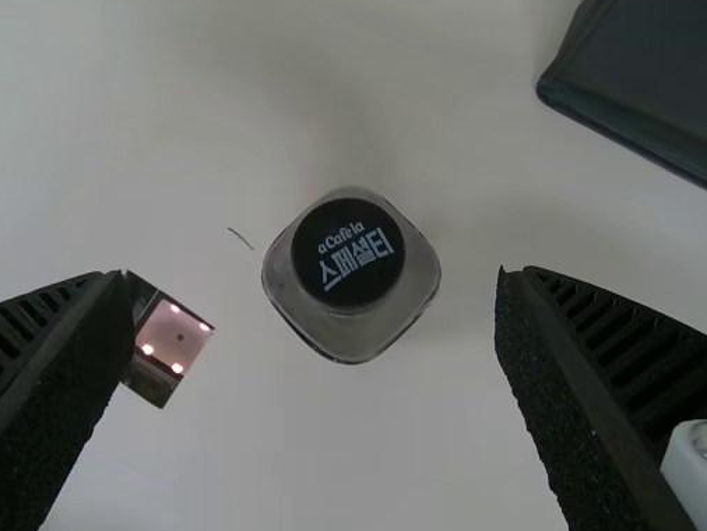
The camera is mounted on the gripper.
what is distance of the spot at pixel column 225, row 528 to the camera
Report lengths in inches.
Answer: 12.9
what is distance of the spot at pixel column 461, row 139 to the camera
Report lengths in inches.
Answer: 14.2
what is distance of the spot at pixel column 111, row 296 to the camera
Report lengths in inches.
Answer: 4.2
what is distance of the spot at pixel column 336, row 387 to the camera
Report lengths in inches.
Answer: 13.3
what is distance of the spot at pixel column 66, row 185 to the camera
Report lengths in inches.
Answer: 14.2
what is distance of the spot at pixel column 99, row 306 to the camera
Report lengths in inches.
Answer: 4.0
